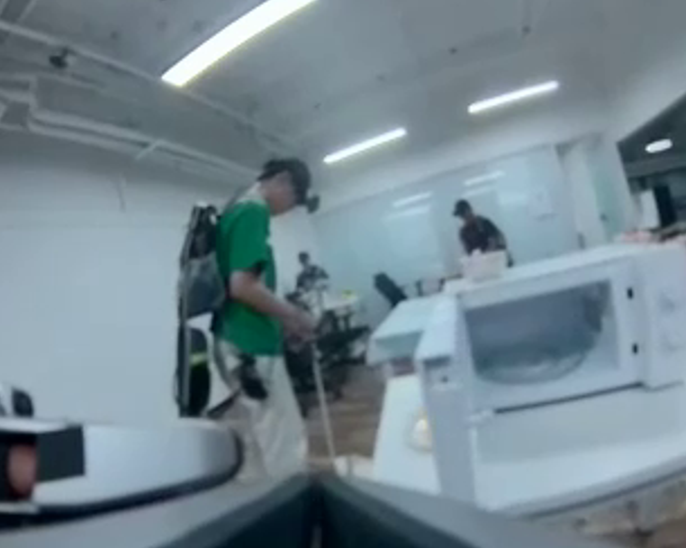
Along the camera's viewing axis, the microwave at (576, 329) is 0.72 m out.
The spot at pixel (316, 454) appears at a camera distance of 2.06 m.
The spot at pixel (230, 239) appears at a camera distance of 1.26 m.
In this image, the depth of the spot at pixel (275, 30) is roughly 3.14 m.
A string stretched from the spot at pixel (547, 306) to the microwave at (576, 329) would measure 0.09 m.
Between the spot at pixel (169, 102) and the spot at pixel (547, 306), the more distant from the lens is the spot at pixel (169, 102).
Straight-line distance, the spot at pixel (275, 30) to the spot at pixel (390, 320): 3.18 m.
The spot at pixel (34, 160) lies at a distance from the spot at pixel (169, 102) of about 1.64 m.
